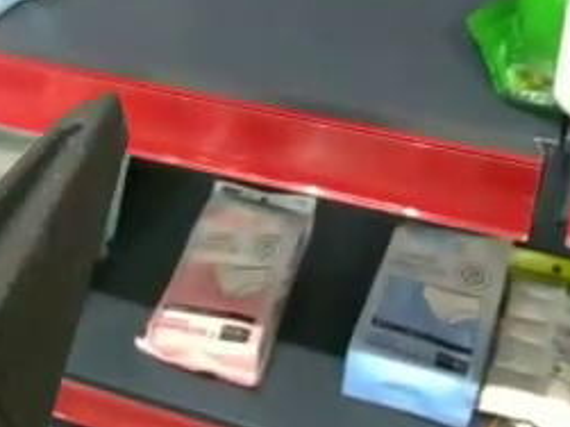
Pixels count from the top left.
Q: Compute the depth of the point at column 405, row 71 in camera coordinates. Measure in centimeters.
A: 35.4 centimeters or so.
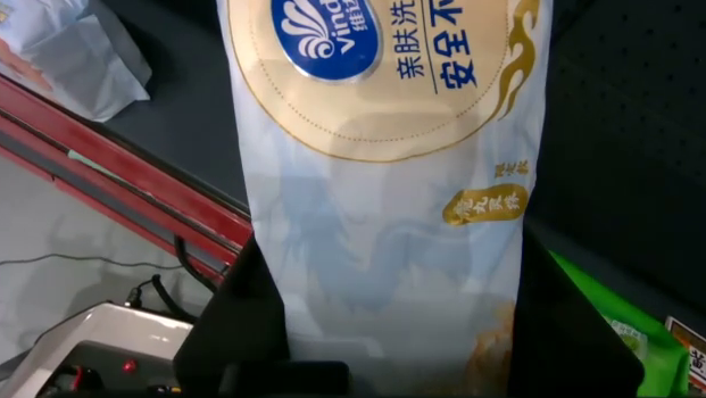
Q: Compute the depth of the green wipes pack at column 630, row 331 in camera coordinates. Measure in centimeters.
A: 24.9 centimeters or so.
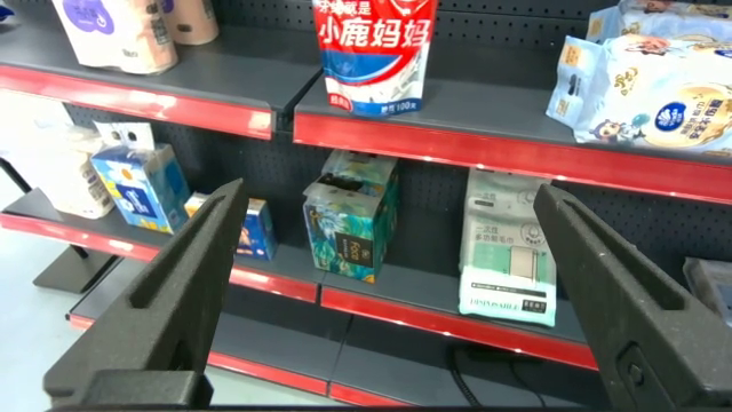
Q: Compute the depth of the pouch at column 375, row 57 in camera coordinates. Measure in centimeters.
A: 44.7 centimeters or so.
